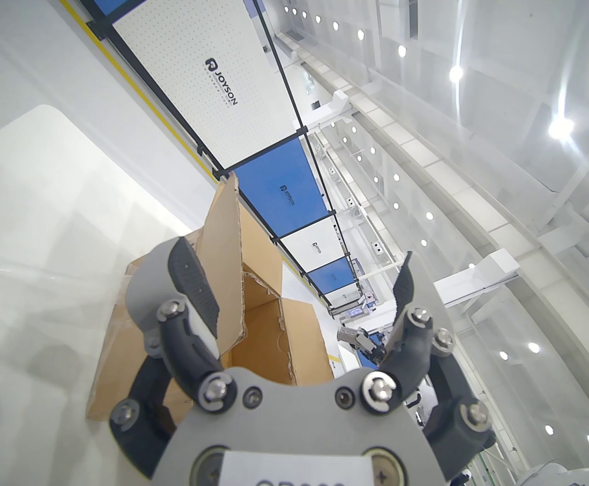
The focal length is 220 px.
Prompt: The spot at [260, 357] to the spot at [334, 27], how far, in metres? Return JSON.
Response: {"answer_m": 14.701}

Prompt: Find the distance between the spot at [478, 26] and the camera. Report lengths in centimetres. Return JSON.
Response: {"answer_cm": 552.9}

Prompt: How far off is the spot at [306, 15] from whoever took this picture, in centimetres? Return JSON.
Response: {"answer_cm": 1112.4}

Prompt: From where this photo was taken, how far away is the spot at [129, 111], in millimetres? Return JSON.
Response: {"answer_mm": 1486}

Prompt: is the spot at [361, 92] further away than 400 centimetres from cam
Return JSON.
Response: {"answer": true}

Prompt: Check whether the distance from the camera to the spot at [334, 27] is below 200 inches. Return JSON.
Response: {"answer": false}

